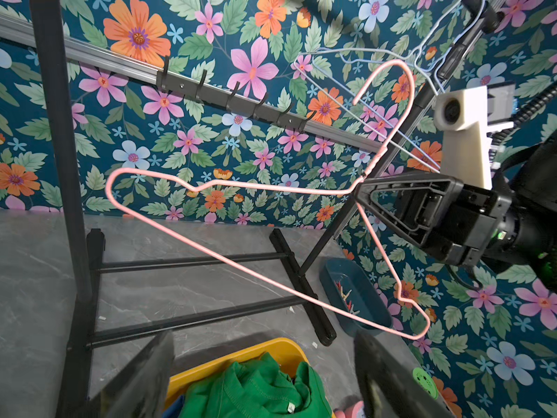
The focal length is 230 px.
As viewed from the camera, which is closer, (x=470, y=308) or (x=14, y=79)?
(x=14, y=79)

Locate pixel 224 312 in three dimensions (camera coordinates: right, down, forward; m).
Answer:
(-0.133, 0.238, 0.563)

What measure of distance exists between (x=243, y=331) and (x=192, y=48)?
621 mm

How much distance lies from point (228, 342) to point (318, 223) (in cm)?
64.5

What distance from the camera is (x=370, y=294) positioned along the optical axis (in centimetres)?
81.1

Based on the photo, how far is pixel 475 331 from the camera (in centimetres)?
67.9

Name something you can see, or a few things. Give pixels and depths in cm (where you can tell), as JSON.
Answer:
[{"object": "bare pink wire hanger", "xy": [270, 187]}, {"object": "dark blue tray", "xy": [364, 289], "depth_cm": 83.3}]

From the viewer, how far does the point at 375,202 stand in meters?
0.224

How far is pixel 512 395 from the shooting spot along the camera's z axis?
61.0 centimetres

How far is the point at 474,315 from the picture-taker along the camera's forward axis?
2.240 feet

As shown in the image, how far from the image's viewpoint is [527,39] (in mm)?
616

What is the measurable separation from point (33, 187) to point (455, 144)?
83.4 centimetres

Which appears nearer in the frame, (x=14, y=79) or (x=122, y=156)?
(x=14, y=79)

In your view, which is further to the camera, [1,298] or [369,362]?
[1,298]

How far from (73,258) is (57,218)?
33.1cm

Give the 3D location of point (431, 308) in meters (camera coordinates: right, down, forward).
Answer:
(0.494, 0.303, 0.780)

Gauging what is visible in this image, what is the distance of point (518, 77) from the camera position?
2.054 ft

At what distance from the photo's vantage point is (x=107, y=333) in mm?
443
